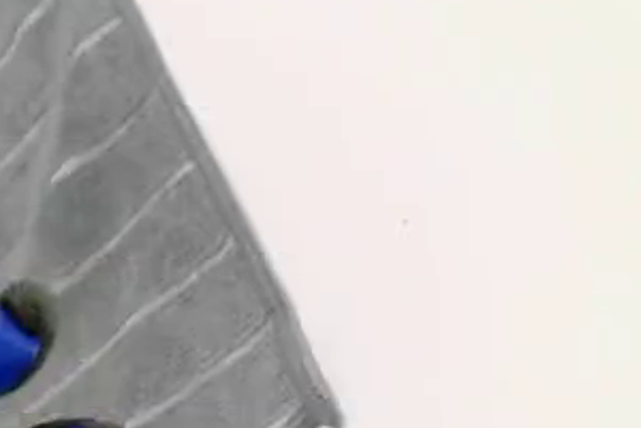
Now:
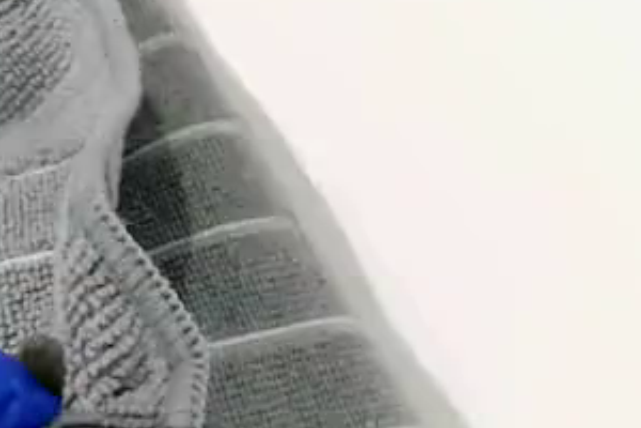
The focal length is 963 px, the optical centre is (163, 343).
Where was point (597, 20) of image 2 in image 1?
out of view
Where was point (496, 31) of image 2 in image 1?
out of view
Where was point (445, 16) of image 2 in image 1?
out of view
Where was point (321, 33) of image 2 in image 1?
out of view
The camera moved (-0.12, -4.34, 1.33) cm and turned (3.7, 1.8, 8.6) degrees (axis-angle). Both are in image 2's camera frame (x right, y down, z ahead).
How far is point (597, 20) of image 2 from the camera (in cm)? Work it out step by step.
Match in image 1: out of view, so can't triangulate
Depth by eye: about 18.5 cm
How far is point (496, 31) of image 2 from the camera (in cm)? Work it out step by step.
Match in image 1: out of view, so can't triangulate
Depth by eye: about 19.7 cm
